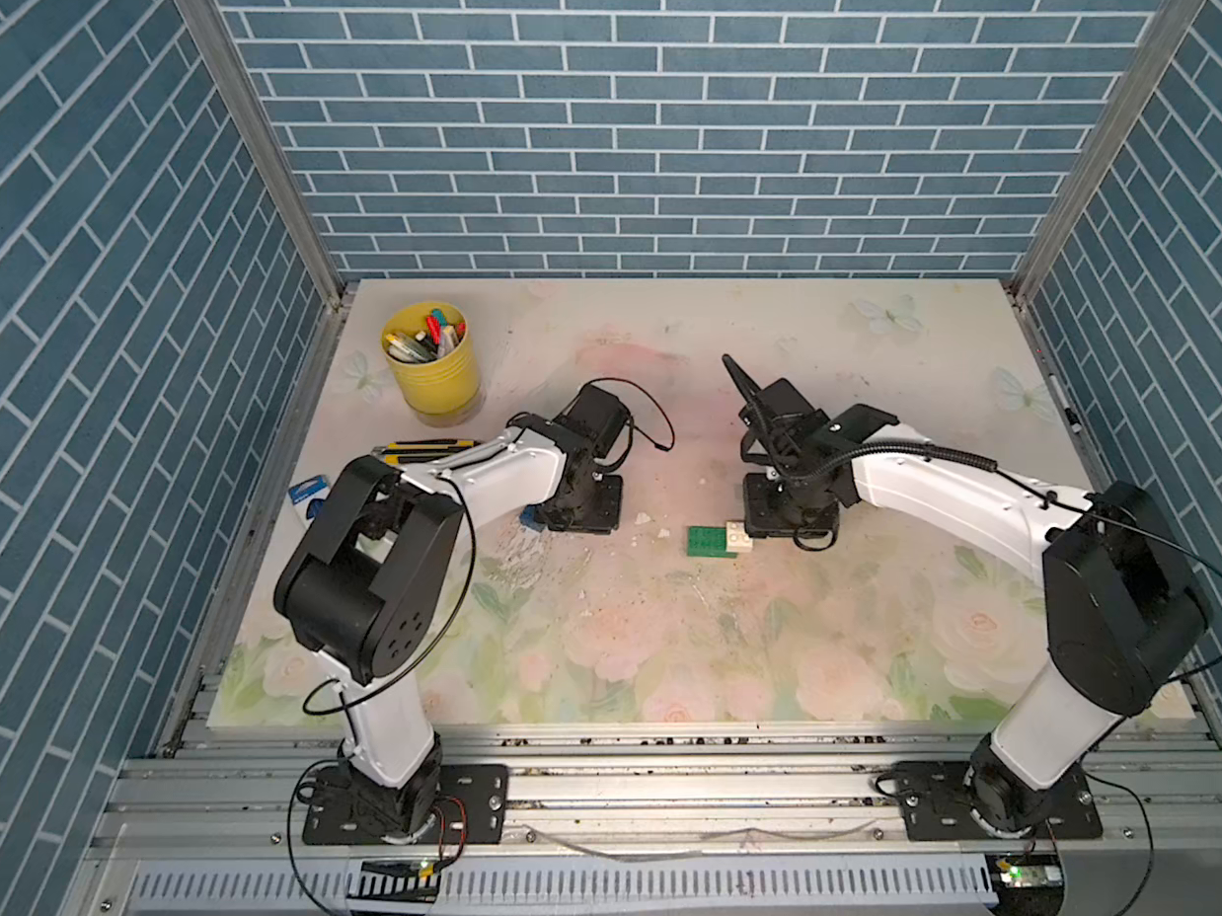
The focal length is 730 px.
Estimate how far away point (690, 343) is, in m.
1.174
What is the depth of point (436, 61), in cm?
95.8
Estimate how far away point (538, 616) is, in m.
0.882
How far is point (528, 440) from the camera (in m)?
0.671
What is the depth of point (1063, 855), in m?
0.734
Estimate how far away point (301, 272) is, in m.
1.186
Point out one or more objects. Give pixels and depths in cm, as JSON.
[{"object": "aluminium mounting rail", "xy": [609, 826], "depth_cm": 74.5}]
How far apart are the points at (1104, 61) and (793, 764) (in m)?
0.959
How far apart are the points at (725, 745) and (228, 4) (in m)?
1.070
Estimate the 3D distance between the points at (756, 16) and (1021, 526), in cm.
68.9
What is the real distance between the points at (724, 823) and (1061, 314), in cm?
91.5
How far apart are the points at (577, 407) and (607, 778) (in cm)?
39.7
